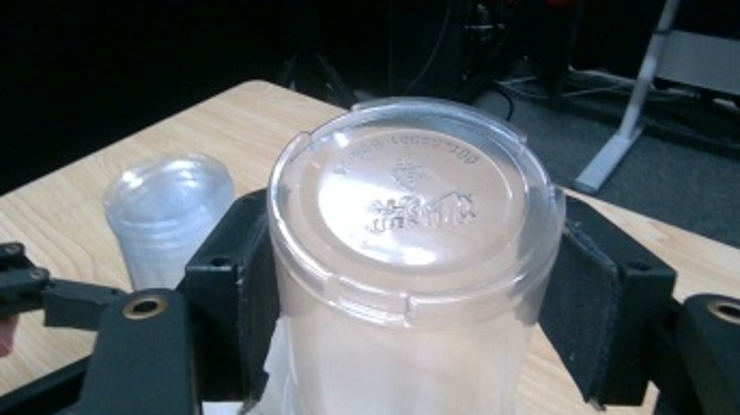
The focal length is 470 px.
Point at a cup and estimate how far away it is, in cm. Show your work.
Location: (166, 198)
Edges: (117, 240), (232, 198)
Size in the image = √((232 - 117)² + (240 - 198)²) = 122 px
True size ≈ 4.6 cm
Depth = focal length · true size / size in the image = 470 · 4.6 / 122 = 17.7 cm
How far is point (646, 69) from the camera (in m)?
1.44
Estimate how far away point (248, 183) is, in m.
0.50
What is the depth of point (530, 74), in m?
2.06
